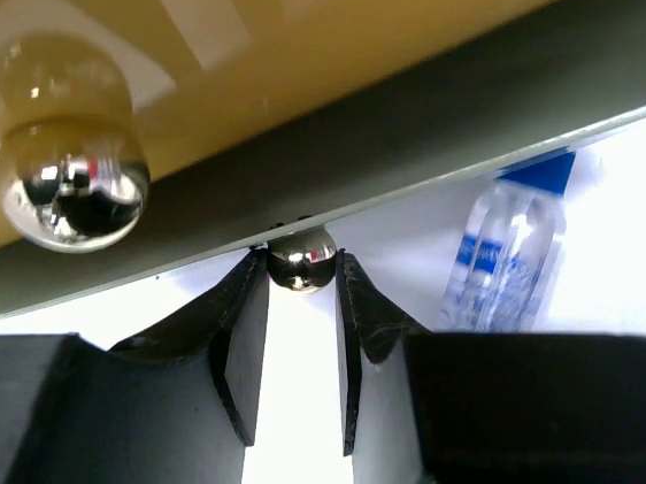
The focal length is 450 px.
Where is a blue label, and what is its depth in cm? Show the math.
Location: (490, 248)
Edge pixels: (482, 271), (492, 240)
Apparent size = √((492 − 482)² + (271 − 240)²) = 33 px
Physical size ≈ 1.3 cm
Distance from the camera = focal length × physical size ÷ apparent size = 450 × 1.3 ÷ 33 = 17.7 cm
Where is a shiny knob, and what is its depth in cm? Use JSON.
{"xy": [300, 262], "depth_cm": 13.7}
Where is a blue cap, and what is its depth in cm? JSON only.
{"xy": [548, 174], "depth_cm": 15.9}
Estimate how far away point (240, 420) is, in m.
0.091
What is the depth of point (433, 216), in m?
0.183
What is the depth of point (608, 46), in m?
0.085
